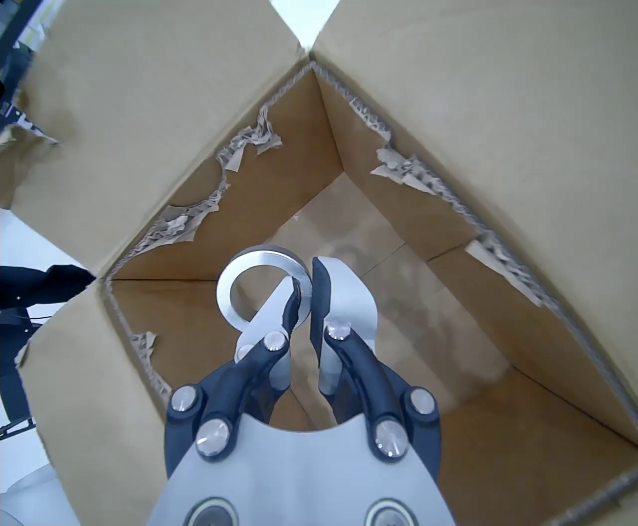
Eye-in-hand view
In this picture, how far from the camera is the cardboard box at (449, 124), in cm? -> 11.6 cm
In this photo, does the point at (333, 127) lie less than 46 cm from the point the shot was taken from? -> yes
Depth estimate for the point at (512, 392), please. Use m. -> 0.224 m
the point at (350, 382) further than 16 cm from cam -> no
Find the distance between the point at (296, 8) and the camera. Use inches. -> 13.6 in
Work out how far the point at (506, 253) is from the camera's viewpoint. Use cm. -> 11.3 cm
